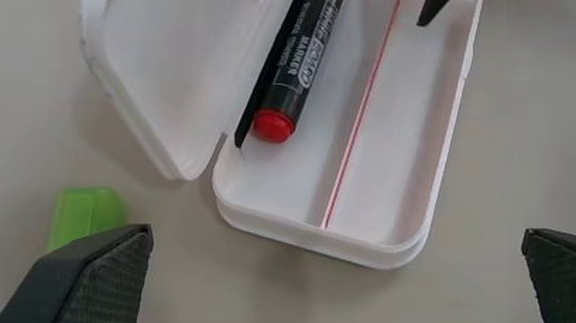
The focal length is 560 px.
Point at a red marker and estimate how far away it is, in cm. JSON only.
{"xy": [277, 119], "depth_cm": 23.1}
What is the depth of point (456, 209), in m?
0.220
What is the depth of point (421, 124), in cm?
23.6
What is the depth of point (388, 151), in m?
0.231
